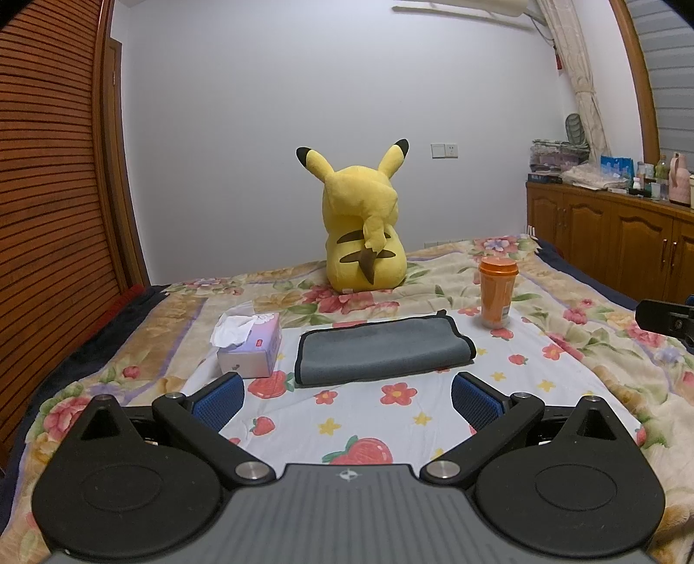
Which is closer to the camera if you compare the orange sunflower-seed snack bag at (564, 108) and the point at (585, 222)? I'd need a view that shows the orange sunflower-seed snack bag, and this one doesn't.
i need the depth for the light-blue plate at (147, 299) There isn't a light-blue plate in this view.
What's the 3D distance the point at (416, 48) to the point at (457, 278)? They're about 157.6 centimetres apart.
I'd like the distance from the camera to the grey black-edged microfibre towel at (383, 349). Close to 56.6 centimetres.
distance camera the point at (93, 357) It's about 56.0 centimetres away.
